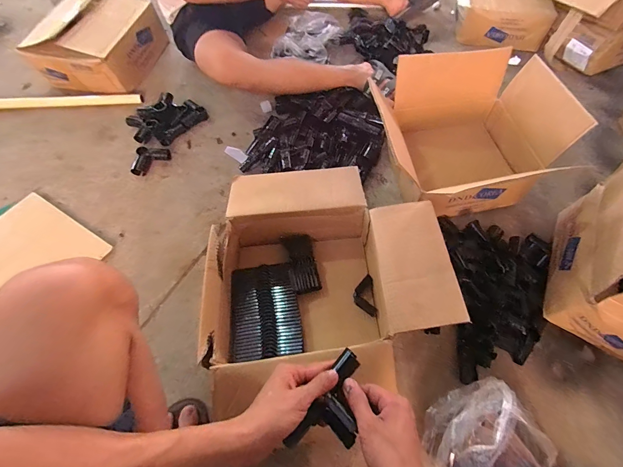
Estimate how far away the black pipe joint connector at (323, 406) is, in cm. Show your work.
Endpoints: (352, 350), (289, 447)
Physical size ≈ 14.7 cm
Size in pixels = √((352 − 289)² + (447 − 350)²) = 116 px
Focal length ≈ 320 px
Distance from the camera = focal length × physical size ÷ size in pixels = 320 × 14.7 ÷ 116 = 40.6 cm
